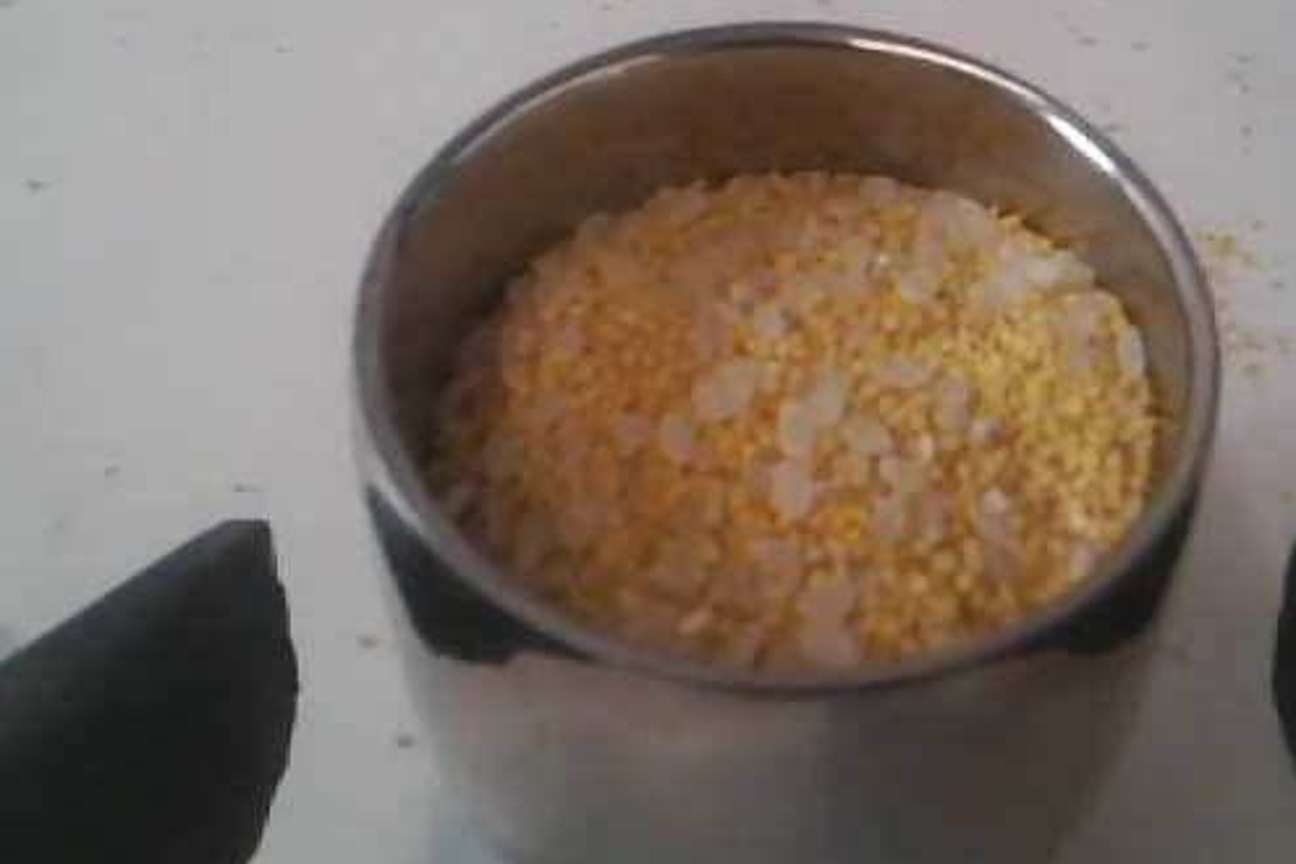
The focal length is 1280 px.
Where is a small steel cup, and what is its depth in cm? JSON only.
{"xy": [697, 810], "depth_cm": 8.7}
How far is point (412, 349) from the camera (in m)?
0.104
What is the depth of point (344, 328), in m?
0.192
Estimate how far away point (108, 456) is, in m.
0.177
